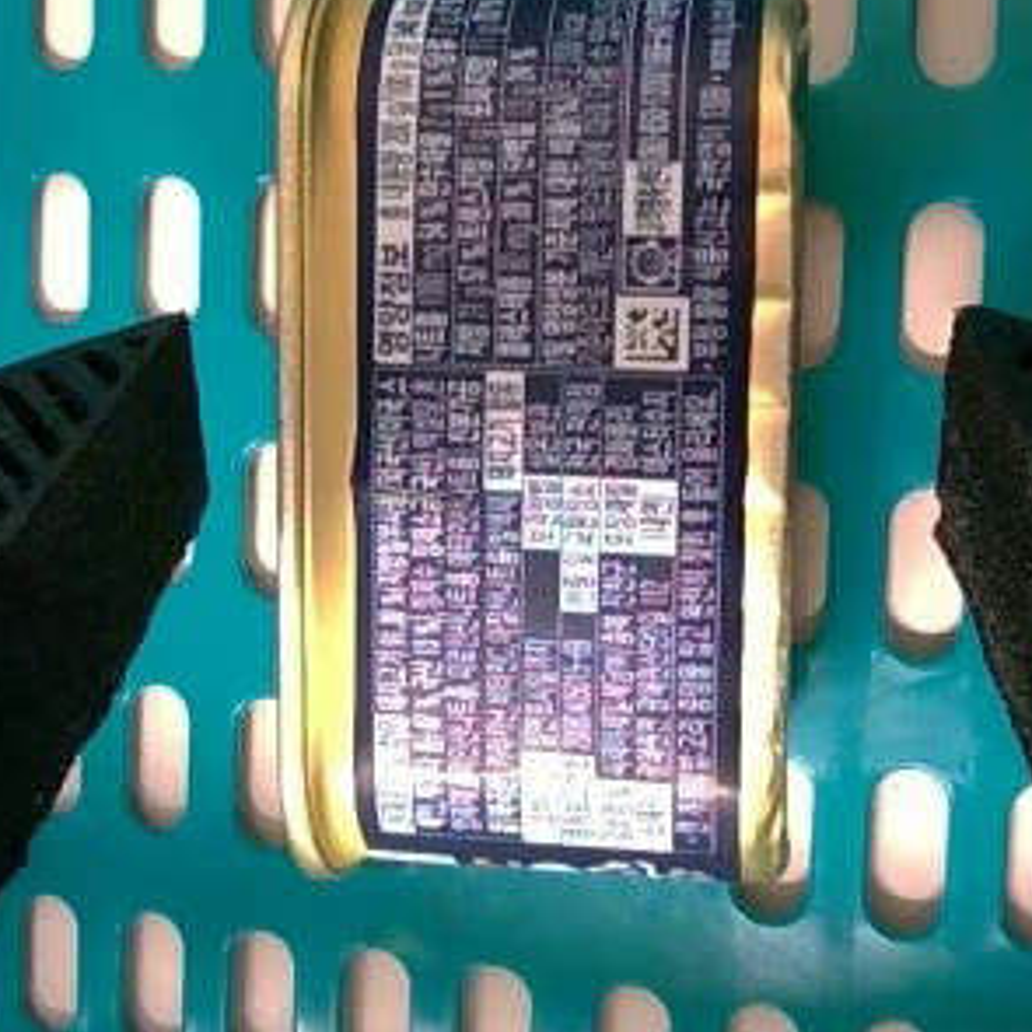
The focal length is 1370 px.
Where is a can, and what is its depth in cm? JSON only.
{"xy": [557, 439], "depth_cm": 13.1}
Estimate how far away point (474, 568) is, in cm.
13.3
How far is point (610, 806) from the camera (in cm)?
13.5
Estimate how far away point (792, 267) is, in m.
0.130
